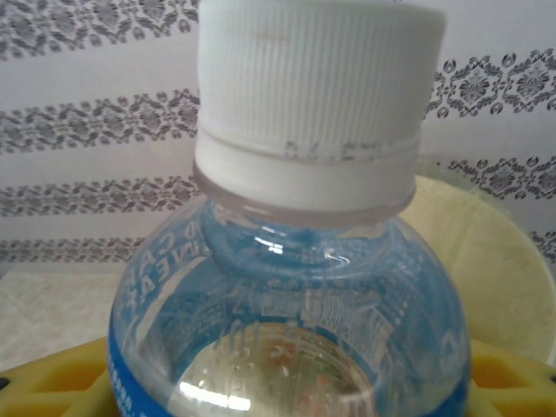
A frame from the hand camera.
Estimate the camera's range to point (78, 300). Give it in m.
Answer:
0.695 metres.
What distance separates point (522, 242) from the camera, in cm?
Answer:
26.6 centimetres.
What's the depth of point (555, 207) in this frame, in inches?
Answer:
18.8 inches.
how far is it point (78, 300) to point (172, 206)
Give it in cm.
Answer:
31.6 centimetres.
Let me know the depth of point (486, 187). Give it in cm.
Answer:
47.4 centimetres.
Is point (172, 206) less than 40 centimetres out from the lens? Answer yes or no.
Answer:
No.
